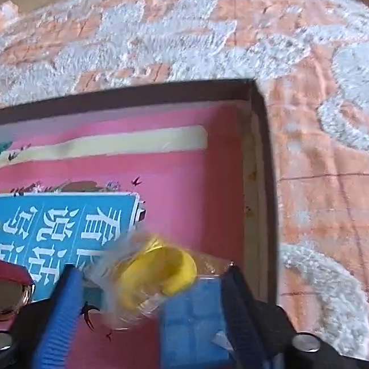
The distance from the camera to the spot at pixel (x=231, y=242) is one hundred ninety-four millimetres.
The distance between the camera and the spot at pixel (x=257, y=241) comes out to one hundred eighty-one millimetres.
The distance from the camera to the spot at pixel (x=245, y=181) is two hundred twenty-three millimetres.
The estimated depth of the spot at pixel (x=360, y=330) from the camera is one hundred forty-three millimetres.
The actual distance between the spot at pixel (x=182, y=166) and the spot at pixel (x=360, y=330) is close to one hundred fifty-five millimetres.
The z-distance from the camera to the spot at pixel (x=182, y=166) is two hundred forty-one millimetres.
